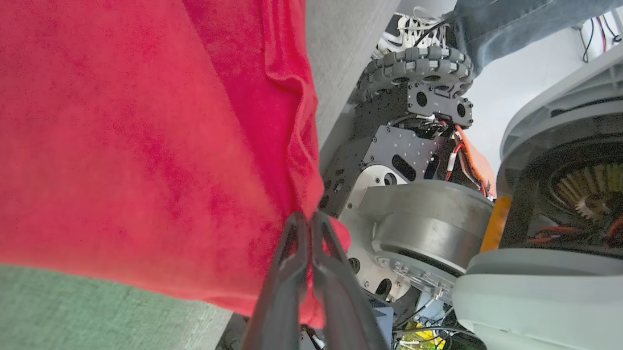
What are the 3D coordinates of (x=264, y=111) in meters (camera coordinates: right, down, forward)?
(-0.019, -0.025, 0.110)

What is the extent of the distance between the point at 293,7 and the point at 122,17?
0.06 metres

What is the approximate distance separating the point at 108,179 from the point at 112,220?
0.043 ft

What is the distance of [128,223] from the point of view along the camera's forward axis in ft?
0.29

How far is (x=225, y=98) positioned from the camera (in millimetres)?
102

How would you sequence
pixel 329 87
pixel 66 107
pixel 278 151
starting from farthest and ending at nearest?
pixel 329 87 > pixel 278 151 > pixel 66 107

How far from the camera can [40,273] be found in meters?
0.09

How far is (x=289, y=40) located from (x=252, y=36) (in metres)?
0.01

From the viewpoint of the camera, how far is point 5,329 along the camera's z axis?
3.24 inches

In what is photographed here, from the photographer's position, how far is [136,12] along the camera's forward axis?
83 mm

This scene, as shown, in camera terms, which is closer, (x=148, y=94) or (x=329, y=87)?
(x=148, y=94)

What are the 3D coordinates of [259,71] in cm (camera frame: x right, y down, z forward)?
(-2.0, -4.0, 10.8)

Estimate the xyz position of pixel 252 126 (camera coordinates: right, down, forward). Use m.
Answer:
(-0.023, -0.019, 0.109)

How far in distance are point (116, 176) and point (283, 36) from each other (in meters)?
0.08

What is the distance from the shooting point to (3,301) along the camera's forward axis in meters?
0.08

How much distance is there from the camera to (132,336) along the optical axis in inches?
4.16

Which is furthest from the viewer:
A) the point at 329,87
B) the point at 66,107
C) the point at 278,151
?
the point at 329,87

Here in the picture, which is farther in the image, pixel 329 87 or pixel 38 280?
pixel 329 87

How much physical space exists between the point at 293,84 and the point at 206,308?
10.4 centimetres

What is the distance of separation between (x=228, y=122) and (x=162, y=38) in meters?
0.03

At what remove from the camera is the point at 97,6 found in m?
0.08

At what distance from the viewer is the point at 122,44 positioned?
8.2 cm

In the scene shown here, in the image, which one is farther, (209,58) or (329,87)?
(329,87)
